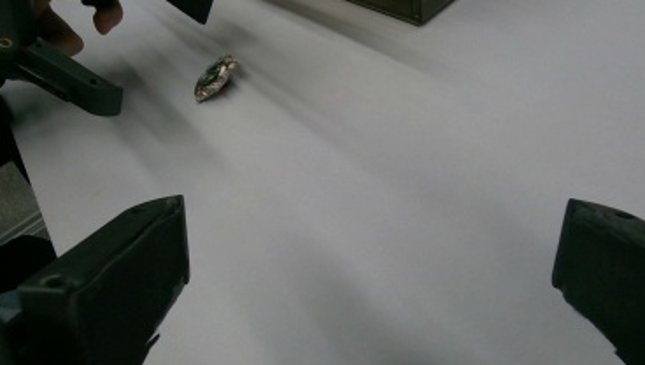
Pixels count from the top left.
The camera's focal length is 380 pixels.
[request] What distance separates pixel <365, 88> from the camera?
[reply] 228 millimetres
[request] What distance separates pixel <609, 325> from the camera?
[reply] 75 millimetres
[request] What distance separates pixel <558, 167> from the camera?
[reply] 167 millimetres
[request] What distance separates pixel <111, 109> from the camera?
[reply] 184 millimetres
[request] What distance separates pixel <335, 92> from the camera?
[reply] 232 millimetres
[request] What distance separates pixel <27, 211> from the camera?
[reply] 1152 millimetres
